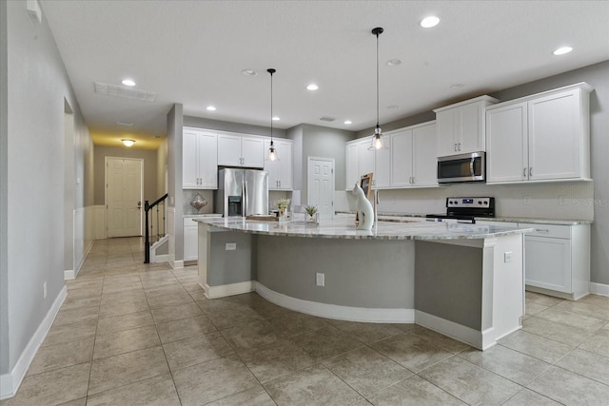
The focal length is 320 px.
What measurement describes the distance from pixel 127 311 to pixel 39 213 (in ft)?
4.06

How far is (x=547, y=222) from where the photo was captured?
358cm

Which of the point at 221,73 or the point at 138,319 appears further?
the point at 221,73

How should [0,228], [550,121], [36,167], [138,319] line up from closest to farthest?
[0,228]
[36,167]
[138,319]
[550,121]

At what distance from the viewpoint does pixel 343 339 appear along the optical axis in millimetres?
2465

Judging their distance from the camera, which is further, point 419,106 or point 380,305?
point 419,106

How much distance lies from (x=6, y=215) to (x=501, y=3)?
12.1 feet

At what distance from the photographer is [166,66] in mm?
3652

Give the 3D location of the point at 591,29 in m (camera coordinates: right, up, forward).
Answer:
(2.59, 1.57, 2.89)

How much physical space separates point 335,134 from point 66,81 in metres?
4.73

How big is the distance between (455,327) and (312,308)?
47.3 inches

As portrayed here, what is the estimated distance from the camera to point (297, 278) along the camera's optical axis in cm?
310

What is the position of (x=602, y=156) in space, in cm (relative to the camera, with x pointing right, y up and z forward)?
(336, 53, 360)

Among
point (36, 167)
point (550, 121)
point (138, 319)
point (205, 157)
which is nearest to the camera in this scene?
point (36, 167)

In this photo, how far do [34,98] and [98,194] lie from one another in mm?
7396

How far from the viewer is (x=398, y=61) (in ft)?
11.6

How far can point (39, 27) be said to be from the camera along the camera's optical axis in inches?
99.2

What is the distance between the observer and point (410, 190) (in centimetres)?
606

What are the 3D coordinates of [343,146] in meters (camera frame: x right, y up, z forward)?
(0.88, 1.25, 7.09)

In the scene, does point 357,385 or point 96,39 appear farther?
point 96,39

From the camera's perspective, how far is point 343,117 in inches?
237

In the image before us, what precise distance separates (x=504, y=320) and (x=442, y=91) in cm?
327

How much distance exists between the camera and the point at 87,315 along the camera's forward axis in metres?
3.07
